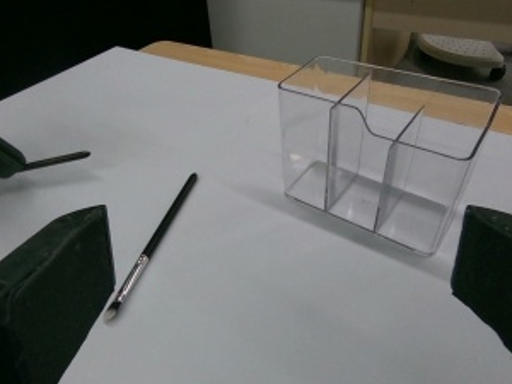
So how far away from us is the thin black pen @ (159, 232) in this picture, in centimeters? 29.6
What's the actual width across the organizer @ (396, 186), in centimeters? 12.6
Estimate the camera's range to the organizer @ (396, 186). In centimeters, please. 23.9
